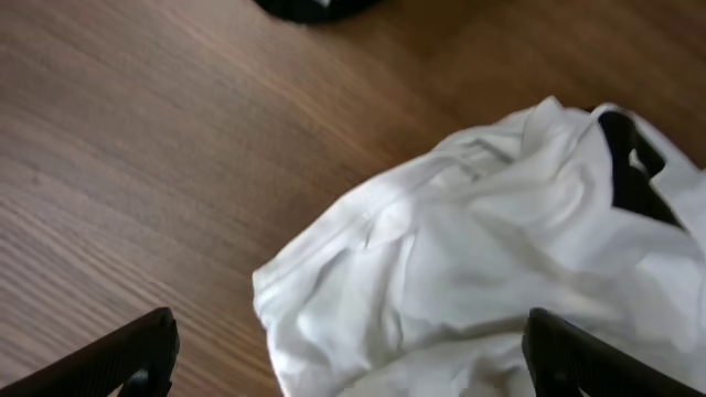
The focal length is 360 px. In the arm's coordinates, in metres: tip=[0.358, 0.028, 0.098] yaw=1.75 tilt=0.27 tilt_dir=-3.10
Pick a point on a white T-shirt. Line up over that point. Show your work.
White T-shirt: pixel (474, 254)
Going straight down, the gripper lands at: (345, 225)
Error right in the image ≈ 0.071 m
Error up in the image ≈ -0.014 m
Image right, in the arm's axes = (cos(yaw), sin(yaw)) = (cos(1.75), sin(1.75)) = (-0.178, 0.984)
Image up, in the arm's axes = (-sin(yaw), cos(yaw)) = (-0.984, -0.178)
Move = error right × image right + error up × image up = 0.071 × (-0.178, 0.984) + (-0.014) × (-0.984, -0.178) = (0.001, 0.072) m
Goal = tip + move = (0.358, 0.028) + (0.001, 0.072) = (0.359, 0.100) m
Distance to move = √(0.001² + 0.072²) = 0.072 m
Lined up already (within 0.02 m)? 0.072 ≥ 0.02, so no
